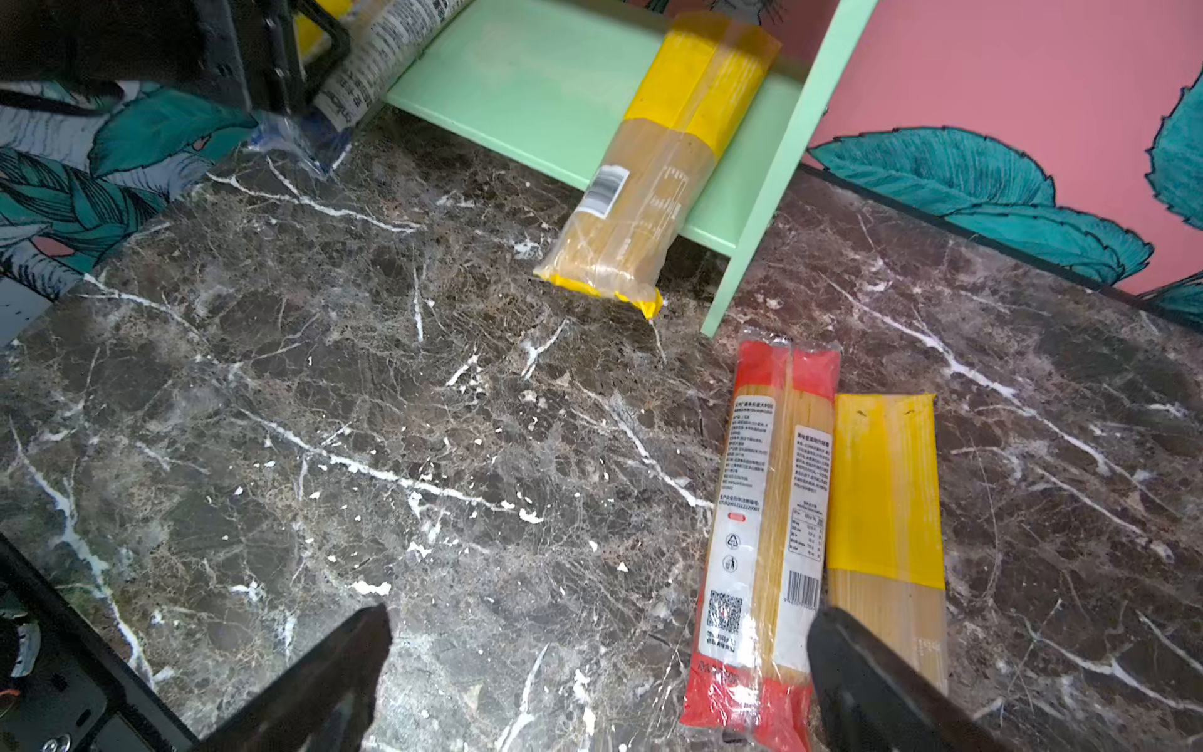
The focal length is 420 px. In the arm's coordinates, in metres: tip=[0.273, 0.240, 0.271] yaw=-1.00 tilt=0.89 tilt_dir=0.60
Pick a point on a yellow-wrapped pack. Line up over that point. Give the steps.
Yellow-wrapped pack: at (716, 56)
Where the gripper would land: (603, 604)
Error right in the image ≈ 0.091 m
Error up in the image ≈ 0.353 m
Image right, in the arm's axes = (cos(yaw), sin(yaw)) = (cos(-1.00), sin(-1.00)) = (0.540, -0.841)
Image up, in the arm's axes = (-sin(yaw), cos(yaw)) = (0.841, 0.540)
Move = error right · image right + error up · image up = 0.091 · (0.540, -0.841) + 0.353 · (0.841, 0.540) = (0.346, 0.114) m
New position = tip + move = (0.273, 0.240) + (0.346, 0.114) = (0.619, 0.354) m
Distance to move = √(0.346² + 0.114²) = 0.364 m
Already lined up (within 0.02 m)? 0.364 ≥ 0.02, so no
